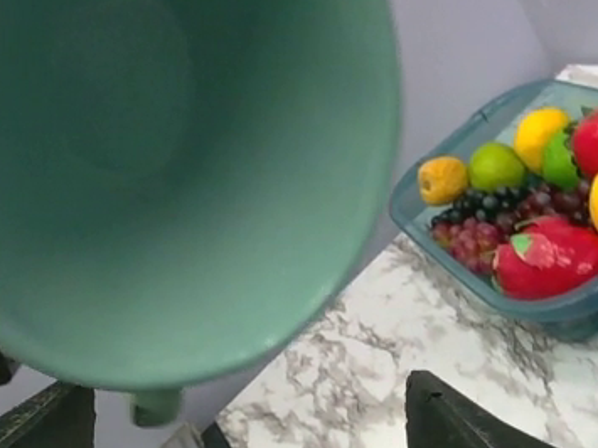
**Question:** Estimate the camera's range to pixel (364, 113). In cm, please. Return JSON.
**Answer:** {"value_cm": 12.0}

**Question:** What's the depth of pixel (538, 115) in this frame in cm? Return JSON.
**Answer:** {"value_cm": 78.7}

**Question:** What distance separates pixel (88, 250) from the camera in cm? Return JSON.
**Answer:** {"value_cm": 12.8}

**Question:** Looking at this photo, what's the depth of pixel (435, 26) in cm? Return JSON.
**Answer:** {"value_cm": 92.5}

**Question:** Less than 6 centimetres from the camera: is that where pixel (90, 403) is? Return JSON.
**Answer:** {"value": false}

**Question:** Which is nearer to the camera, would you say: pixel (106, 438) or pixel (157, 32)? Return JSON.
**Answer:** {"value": "pixel (157, 32)"}

